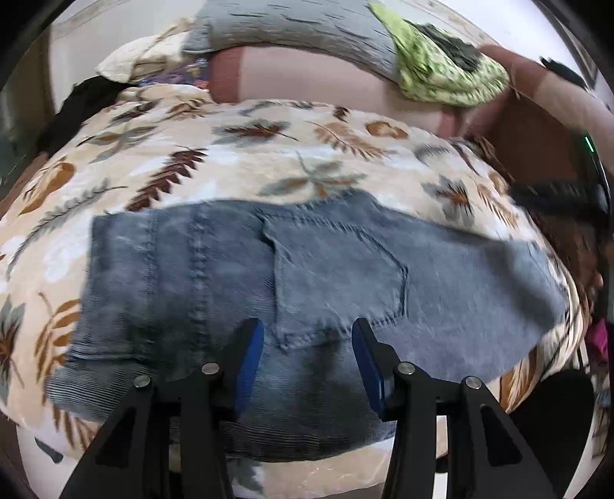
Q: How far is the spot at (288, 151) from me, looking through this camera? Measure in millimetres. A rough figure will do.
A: 338 mm
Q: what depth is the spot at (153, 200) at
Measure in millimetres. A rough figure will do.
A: 228 mm
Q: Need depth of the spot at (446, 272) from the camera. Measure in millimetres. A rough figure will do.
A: 221 mm
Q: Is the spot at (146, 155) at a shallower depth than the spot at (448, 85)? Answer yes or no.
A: Yes
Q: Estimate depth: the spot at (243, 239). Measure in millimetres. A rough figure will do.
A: 162 mm
